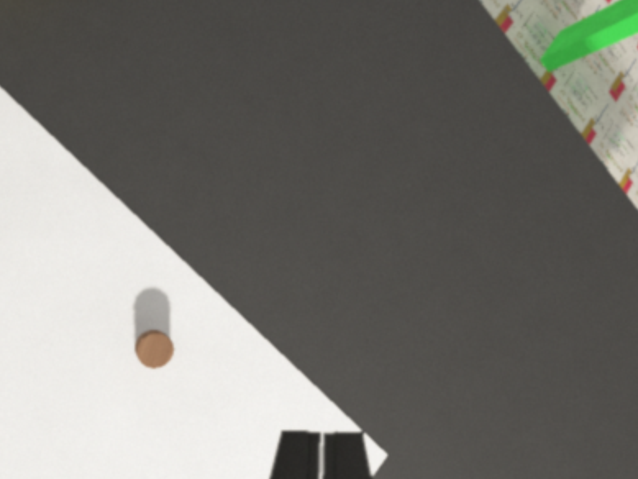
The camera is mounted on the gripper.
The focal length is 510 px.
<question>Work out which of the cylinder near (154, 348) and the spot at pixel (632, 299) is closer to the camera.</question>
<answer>the cylinder near (154, 348)</answer>
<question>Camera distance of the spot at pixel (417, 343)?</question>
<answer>approximately 50.0 centimeters</answer>
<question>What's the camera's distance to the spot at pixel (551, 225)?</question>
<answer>approximately 58.4 centimeters</answer>
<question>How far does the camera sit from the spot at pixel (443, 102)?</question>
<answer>approximately 53.0 centimeters</answer>
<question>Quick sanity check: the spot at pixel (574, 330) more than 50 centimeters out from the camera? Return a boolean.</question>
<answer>true</answer>
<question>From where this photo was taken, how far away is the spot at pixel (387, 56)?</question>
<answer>approximately 50.5 centimeters</answer>
